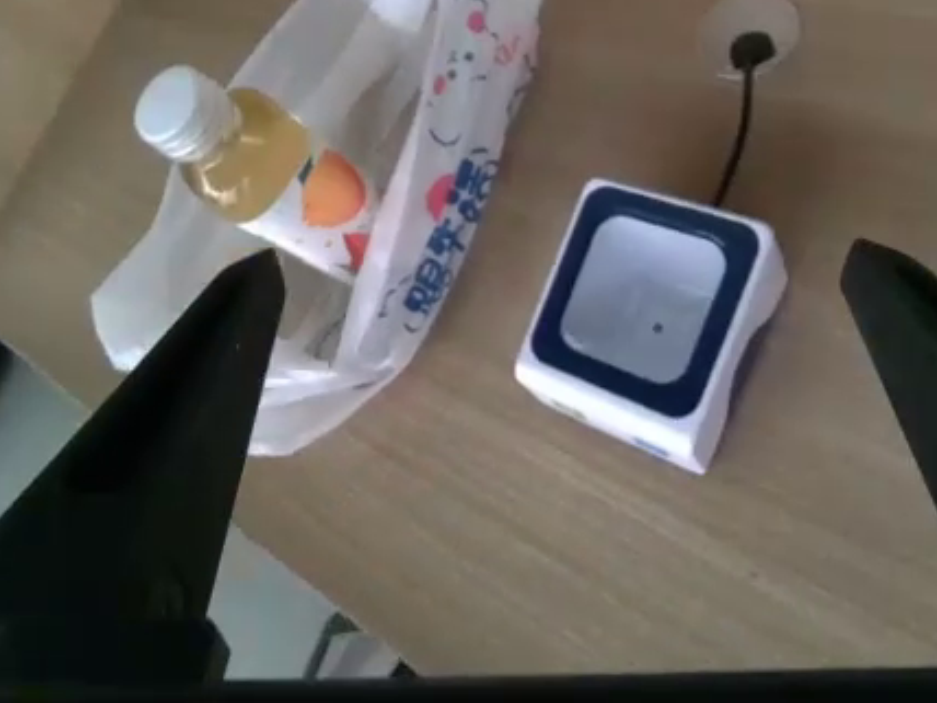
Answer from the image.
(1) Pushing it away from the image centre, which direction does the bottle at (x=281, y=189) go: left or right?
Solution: Left
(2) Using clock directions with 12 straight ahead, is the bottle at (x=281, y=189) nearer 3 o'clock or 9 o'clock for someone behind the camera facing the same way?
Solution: 9 o'clock
